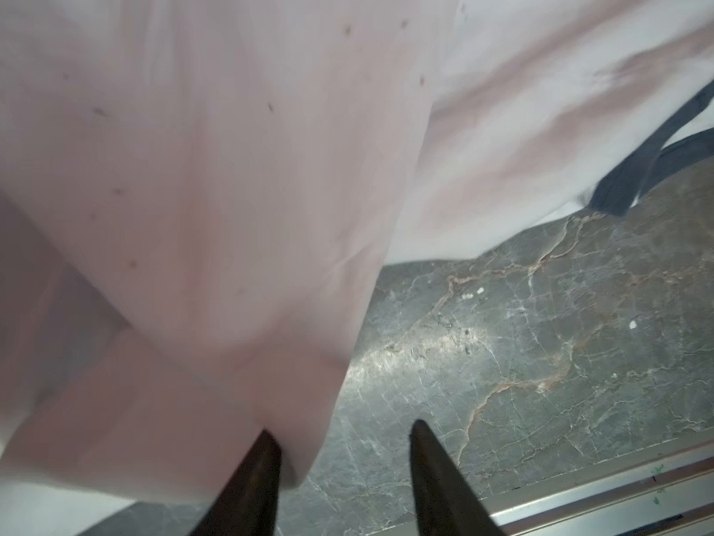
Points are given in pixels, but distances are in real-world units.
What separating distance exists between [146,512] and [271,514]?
129mm

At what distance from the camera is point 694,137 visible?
0.592ft

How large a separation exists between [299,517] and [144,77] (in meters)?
0.214

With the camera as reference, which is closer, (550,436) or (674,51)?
(674,51)

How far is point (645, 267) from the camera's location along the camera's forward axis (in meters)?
0.190

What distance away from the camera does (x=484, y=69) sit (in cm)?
12.6

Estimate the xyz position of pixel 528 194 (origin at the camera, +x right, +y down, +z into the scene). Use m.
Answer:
(0.072, -0.029, 0.129)

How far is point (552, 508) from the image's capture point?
0.632 feet

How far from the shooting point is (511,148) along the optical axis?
127 millimetres

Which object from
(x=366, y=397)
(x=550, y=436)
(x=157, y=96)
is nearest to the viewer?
(x=157, y=96)

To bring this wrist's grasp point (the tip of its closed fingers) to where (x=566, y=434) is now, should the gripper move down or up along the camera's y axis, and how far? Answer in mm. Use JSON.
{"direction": "down", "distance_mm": 45}

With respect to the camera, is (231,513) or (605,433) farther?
(605,433)

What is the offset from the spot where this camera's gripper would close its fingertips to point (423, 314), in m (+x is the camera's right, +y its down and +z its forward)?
(0.041, -0.026, 0.076)

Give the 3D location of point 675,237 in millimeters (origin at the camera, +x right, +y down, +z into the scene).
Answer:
(194, -17, 192)

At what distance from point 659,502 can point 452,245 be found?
0.226 m

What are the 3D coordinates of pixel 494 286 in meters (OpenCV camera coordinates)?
(0.078, 0.010, 0.176)

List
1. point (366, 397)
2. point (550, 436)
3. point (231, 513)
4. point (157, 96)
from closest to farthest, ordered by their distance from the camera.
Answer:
1. point (231, 513)
2. point (157, 96)
3. point (366, 397)
4. point (550, 436)

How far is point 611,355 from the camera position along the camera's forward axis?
19.2 cm

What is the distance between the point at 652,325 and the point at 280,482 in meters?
0.233

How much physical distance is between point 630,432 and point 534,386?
0.245 ft

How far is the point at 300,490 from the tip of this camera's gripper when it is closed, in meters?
0.101

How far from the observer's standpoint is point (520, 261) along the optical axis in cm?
17.7

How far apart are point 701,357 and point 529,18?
224 mm

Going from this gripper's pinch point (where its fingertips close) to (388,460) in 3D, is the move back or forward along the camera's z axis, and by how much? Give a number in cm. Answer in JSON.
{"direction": "forward", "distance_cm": 8.0}

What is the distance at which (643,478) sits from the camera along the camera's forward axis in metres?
0.201

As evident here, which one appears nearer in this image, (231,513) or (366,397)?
(231,513)

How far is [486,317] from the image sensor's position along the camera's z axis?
17.6cm
